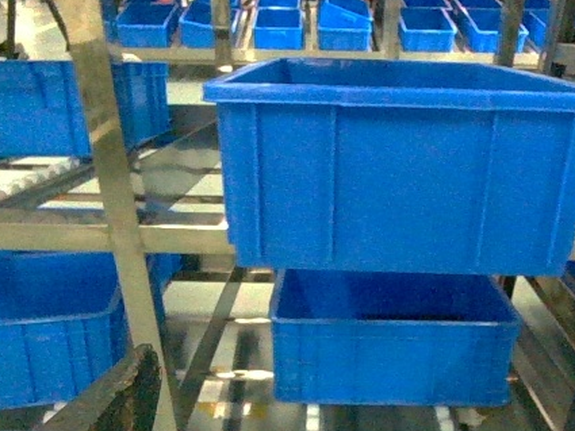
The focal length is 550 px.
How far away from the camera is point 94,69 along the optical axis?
0.593 metres

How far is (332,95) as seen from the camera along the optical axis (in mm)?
448

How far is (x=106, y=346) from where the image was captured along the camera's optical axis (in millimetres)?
941

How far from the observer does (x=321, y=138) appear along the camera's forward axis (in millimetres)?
470

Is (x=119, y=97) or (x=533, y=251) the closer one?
(x=533, y=251)

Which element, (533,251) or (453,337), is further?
(453,337)

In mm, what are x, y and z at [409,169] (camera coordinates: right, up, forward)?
(106, 40, 473)

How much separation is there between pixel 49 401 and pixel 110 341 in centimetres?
14.9

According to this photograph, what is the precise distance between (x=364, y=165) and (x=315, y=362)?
534 millimetres

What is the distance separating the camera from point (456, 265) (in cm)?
50.4

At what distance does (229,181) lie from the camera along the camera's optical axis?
0.504 m

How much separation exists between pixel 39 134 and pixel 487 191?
30.18 inches

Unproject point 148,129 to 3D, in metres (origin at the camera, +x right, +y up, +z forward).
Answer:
(-0.281, 0.175, 1.160)

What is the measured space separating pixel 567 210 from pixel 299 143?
0.815 feet

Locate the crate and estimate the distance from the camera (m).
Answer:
(411, 161), 0.470 m

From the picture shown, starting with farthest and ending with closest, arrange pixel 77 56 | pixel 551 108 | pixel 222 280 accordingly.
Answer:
1. pixel 222 280
2. pixel 77 56
3. pixel 551 108

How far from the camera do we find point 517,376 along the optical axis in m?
1.038

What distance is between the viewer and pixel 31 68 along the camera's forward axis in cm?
93.5
